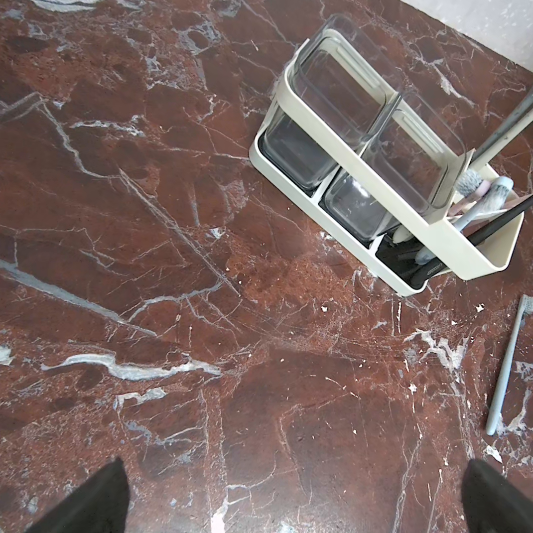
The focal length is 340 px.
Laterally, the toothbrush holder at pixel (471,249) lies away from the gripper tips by 142 mm right.
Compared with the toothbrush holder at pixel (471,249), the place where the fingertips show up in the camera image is lower.
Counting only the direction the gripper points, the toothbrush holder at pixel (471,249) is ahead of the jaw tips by 190 mm.
